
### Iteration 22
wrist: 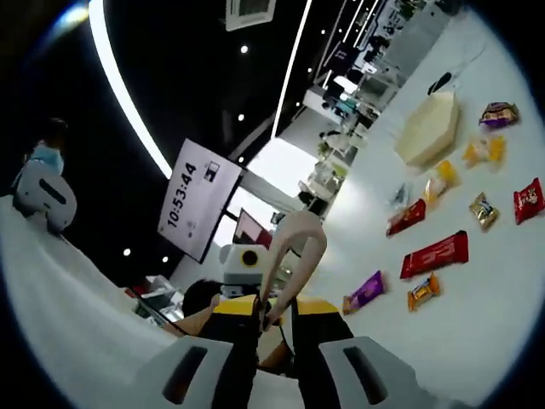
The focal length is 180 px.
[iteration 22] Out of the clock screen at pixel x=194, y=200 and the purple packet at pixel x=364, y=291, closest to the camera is the purple packet.
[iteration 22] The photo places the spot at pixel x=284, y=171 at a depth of 5.35 metres.

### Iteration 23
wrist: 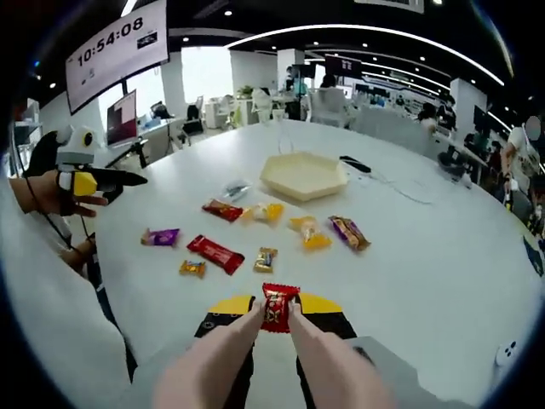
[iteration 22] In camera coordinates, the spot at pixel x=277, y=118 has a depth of 4.93 metres.
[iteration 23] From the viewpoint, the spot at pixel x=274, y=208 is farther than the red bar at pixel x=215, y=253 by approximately 0.08 metres.

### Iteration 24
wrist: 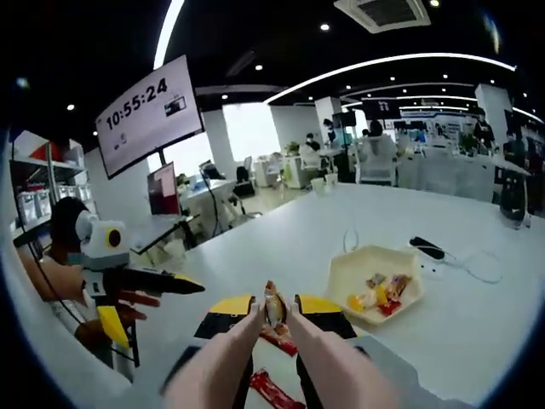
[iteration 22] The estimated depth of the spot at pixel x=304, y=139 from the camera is 5.58 metres.
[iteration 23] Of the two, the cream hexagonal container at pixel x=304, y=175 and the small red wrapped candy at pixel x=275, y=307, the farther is the cream hexagonal container.
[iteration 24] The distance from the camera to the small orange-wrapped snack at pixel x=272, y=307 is 0.11 metres.
